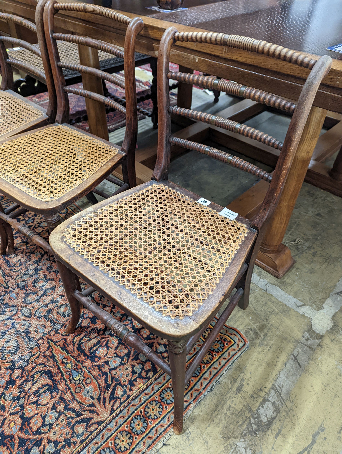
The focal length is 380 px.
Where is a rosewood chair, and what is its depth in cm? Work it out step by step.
Pixel: (177, 231)
Endpoints: (126, 340), (267, 43)
Apparent size = √((267 - 126)² + (340 - 43)²) = 329 px
Physical size ≈ 76.3 cm
Depth = focal length × physical size / apparent size = 380 × 76.3 / 329 = 88.1 cm
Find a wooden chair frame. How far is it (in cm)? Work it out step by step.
Pixel: (245, 253)
Endpoints: (136, 348), (267, 46)
Apparent size = √((267 - 136)² + (348 - 46)²) = 329 px
Physical size ≈ 75.5 cm
Depth = focal length × physical size / apparent size = 380 × 75.5 / 329 = 87.2 cm
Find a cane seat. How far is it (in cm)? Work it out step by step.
Pixel: (156, 248)
Endpoints: (49, 239), (244, 255)
Apparent size = √((244 - 49)² + (255 - 239)²) = 196 px
Physical size ≈ 45.3 cm
Depth = focal length × physical size / apparent size = 380 × 45.3 / 196 = 87.8 cm
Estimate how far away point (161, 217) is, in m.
0.963
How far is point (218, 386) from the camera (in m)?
1.073
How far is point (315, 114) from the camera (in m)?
0.998
